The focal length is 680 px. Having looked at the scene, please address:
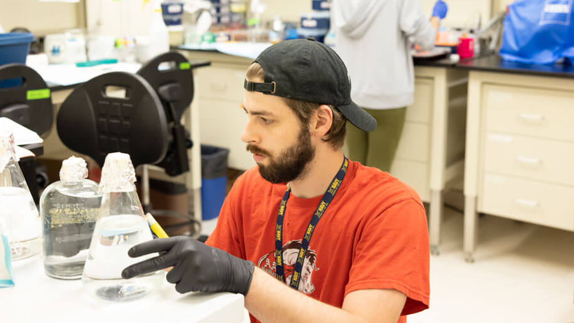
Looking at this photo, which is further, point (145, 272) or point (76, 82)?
point (76, 82)

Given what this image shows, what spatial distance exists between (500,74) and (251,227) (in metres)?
1.99

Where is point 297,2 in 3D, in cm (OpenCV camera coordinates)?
(7, -106, 450)

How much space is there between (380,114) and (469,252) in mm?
752

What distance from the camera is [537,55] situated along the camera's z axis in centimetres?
302

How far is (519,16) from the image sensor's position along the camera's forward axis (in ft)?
9.98

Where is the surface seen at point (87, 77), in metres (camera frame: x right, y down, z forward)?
(-0.84, -0.35, 2.88)

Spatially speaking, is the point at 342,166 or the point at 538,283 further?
the point at 538,283

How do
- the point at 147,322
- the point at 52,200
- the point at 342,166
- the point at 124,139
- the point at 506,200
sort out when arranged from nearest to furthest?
the point at 147,322, the point at 52,200, the point at 342,166, the point at 124,139, the point at 506,200

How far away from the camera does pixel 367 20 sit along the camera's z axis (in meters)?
3.03

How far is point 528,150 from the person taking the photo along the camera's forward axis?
2.93 meters

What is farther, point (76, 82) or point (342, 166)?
point (76, 82)

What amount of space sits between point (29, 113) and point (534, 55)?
6.97 ft

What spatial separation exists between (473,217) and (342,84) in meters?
2.16

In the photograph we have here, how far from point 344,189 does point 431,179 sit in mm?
2129

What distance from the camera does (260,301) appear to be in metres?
0.95

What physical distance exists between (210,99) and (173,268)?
315cm

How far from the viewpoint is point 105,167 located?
91 centimetres

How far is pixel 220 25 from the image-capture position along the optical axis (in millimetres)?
4332

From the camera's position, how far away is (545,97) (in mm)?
2843

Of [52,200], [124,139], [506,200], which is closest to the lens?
[52,200]

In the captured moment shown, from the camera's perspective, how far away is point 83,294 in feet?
3.05

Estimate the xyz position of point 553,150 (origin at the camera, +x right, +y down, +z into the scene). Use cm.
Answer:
(111, -5, 286)
